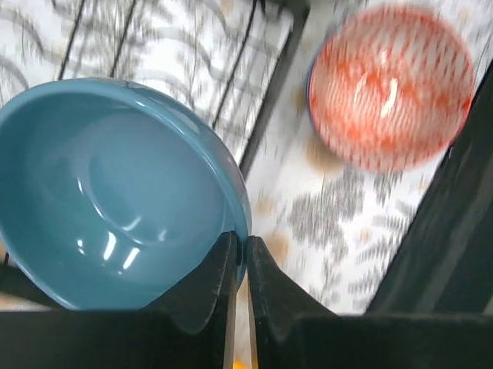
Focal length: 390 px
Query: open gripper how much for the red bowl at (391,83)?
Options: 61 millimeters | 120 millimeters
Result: 120 millimeters
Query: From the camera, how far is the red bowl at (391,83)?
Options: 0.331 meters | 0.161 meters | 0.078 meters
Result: 0.331 meters
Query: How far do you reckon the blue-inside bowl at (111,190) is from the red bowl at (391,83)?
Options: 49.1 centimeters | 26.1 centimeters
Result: 26.1 centimeters
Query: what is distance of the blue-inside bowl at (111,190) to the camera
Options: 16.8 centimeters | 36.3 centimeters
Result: 16.8 centimeters
